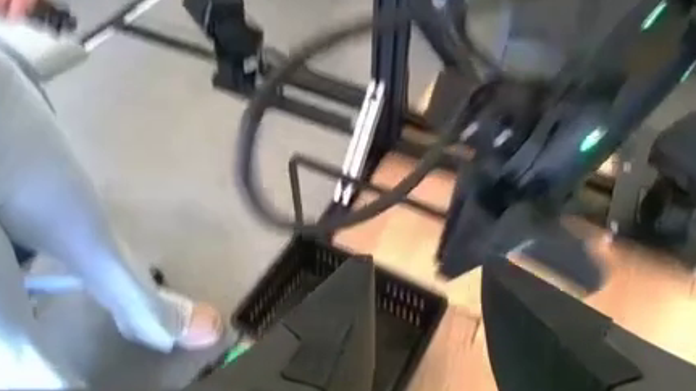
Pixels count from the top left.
camera depth of the surface at (425, 348) (cm): 44.3
more distant: the surface at (509, 315) or the surface at (194, 52): surface at (194, 52)
estimated 3D distance, the surface at (338, 252) to the surface at (509, 315) (cm): 41.3
